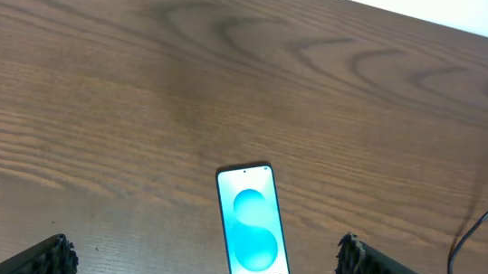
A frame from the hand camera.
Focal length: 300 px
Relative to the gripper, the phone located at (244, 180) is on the right.
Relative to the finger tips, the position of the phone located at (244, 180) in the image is higher.
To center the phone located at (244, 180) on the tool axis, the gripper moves 45 millimeters to the right and 125 millimeters down.
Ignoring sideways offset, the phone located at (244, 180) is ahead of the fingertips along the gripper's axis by 250 millimeters.
